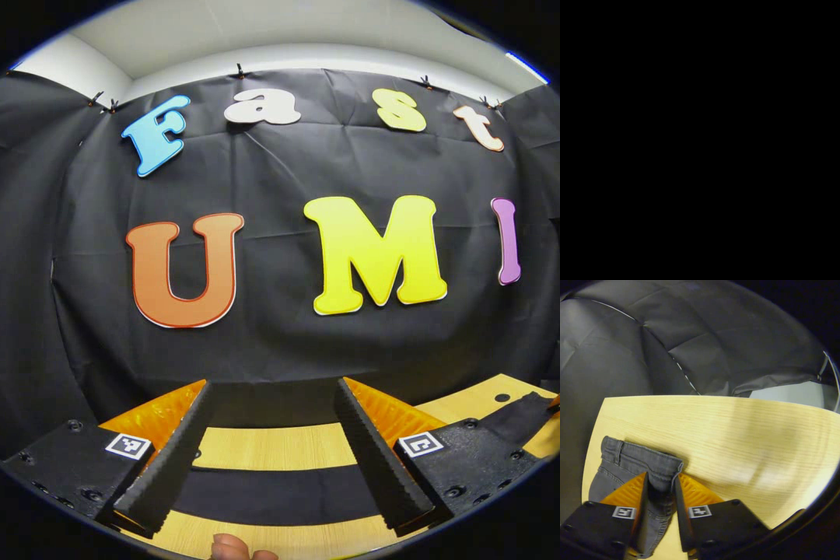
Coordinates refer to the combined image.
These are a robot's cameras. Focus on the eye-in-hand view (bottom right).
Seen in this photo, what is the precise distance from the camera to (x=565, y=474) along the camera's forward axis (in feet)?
0.666

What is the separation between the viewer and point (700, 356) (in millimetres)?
607

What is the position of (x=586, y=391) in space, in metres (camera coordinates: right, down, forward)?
(-0.370, -0.118, 0.285)

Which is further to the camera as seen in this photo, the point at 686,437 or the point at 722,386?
the point at 722,386

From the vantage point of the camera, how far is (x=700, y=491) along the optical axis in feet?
0.315

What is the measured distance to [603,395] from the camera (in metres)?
0.347

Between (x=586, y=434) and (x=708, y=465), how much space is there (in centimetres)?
43.9

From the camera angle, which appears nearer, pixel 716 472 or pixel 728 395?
pixel 716 472

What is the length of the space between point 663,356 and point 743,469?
65.0 cm

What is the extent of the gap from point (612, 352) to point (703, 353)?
17.64 inches

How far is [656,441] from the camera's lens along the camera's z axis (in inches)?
6.91

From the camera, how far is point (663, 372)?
22.55 inches

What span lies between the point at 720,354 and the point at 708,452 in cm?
64.1

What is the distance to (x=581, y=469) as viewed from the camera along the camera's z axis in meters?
0.276

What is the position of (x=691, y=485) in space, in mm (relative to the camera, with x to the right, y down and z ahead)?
(-4, 70, 104)

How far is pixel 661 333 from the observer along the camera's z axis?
1.467 feet

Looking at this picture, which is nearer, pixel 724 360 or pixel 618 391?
pixel 618 391
